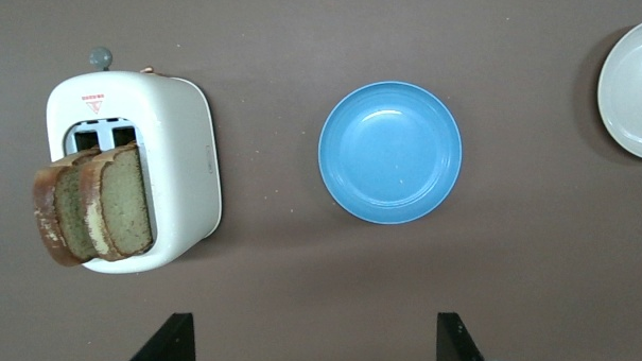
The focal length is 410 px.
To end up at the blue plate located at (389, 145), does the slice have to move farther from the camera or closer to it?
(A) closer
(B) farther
(B) farther
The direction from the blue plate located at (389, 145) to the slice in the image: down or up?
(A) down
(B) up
(A) down
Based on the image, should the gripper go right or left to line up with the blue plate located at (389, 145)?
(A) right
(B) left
(A) right
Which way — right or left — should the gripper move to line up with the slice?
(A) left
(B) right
(A) left
